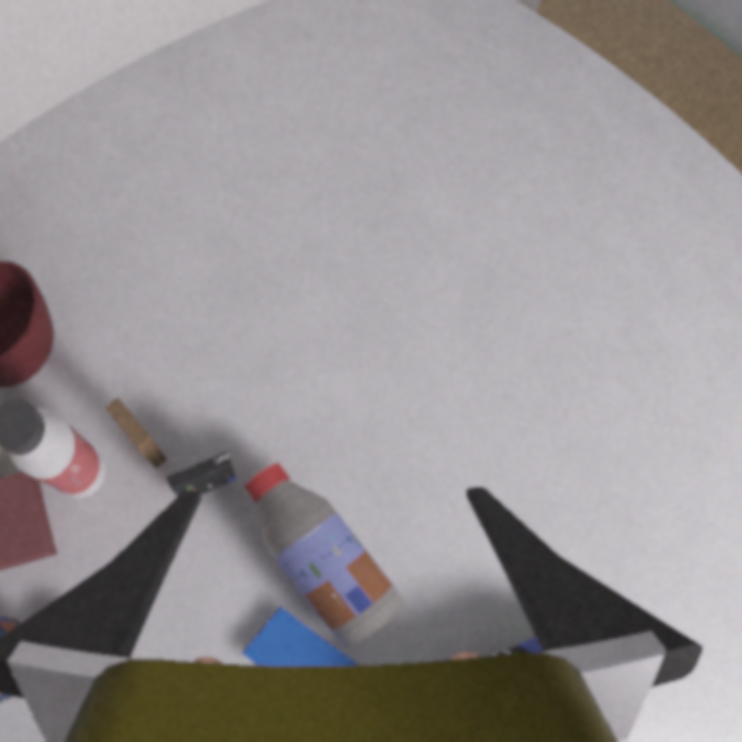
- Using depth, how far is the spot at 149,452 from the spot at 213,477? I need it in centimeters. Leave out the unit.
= 4.7
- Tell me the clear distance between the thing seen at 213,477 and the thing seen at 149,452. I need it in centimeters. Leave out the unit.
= 2.3
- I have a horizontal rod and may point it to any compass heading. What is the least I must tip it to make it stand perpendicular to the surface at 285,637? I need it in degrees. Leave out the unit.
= 90
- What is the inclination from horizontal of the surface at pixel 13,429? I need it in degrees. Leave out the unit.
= 0
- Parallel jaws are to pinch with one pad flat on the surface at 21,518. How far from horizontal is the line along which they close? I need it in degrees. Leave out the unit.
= 90
